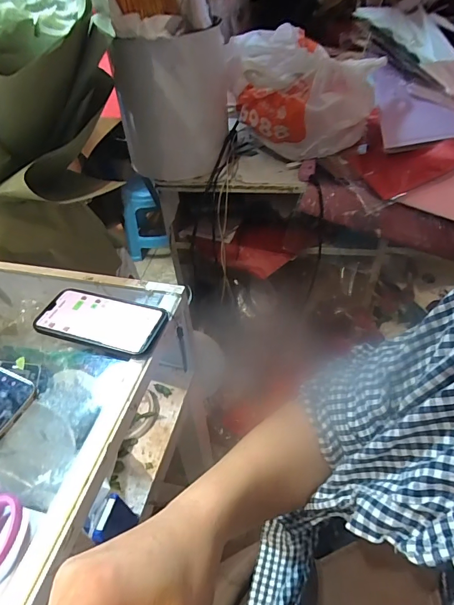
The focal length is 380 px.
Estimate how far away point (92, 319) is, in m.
0.470
